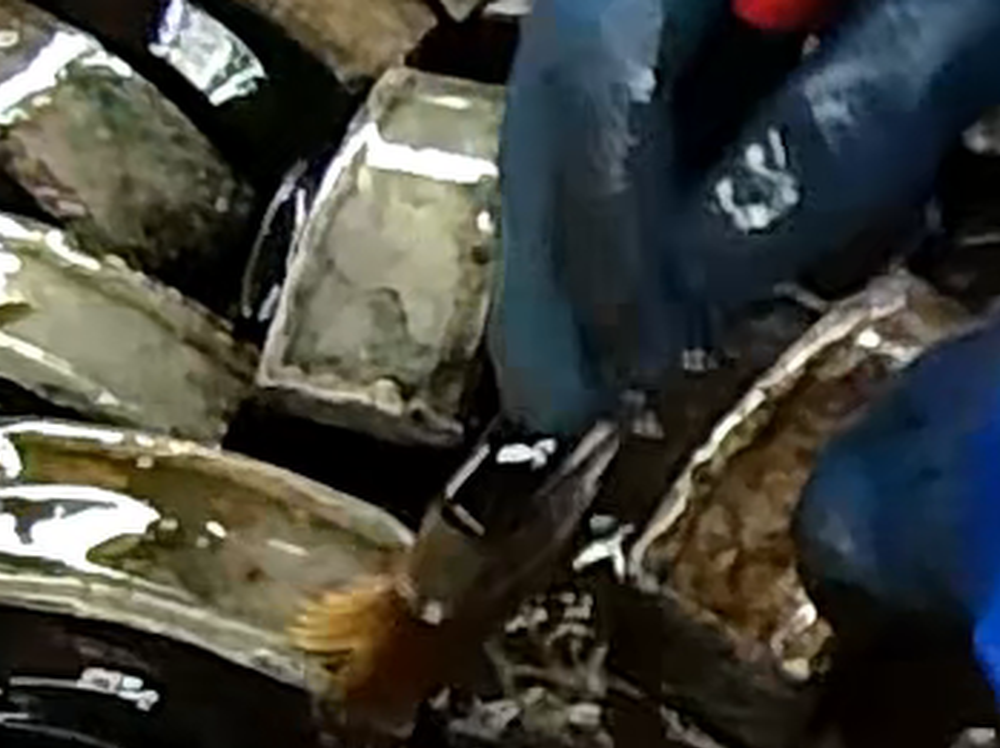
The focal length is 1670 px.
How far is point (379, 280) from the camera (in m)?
0.502
